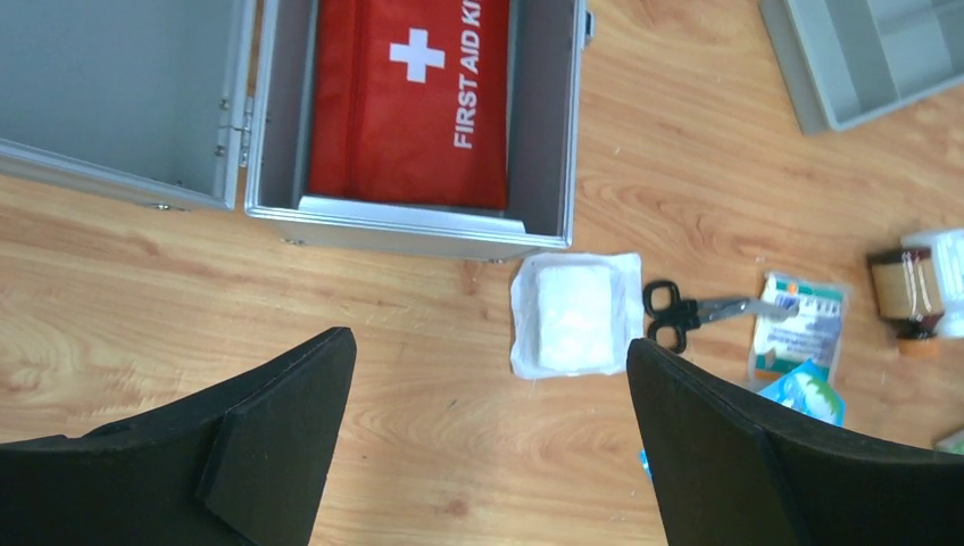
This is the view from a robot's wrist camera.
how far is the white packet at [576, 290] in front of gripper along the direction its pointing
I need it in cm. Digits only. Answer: 15.0
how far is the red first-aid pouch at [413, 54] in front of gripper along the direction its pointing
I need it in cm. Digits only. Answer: 24.5
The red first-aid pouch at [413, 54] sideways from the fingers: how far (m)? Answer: 0.056 left
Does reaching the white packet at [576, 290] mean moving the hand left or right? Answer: right
